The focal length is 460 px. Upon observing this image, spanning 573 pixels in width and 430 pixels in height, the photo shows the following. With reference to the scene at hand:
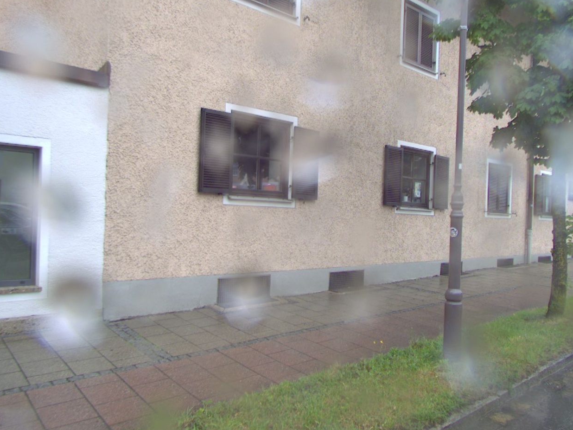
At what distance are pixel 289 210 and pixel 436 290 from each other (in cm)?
317

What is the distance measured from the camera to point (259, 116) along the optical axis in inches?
281

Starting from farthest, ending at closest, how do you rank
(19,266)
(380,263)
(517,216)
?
(517,216), (380,263), (19,266)

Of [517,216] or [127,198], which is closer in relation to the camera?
[127,198]

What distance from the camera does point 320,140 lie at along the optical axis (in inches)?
307

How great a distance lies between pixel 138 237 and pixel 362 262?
4.41 metres

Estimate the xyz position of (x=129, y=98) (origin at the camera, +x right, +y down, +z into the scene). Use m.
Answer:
(-1.99, -1.41, 5.73)

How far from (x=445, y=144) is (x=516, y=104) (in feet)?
16.2

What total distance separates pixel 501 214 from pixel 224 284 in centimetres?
850

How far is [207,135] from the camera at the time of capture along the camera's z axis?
6389 millimetres

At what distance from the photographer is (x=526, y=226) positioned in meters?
13.2

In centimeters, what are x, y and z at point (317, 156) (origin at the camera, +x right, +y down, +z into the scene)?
(51, -95, 780)

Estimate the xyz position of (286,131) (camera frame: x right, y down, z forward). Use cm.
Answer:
(0, -130, 754)

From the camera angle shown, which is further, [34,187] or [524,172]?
[524,172]

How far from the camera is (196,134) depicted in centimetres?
636

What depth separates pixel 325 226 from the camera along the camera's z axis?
318 inches

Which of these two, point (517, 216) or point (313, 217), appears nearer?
point (313, 217)

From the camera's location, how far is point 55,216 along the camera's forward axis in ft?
17.2

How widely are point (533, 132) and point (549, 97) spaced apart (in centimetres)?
132

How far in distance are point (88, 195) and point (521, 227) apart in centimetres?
1170

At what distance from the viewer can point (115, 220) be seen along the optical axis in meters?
5.67

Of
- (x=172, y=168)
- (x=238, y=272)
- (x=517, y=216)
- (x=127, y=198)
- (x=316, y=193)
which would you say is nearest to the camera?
(x=127, y=198)

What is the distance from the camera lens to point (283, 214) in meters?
7.43
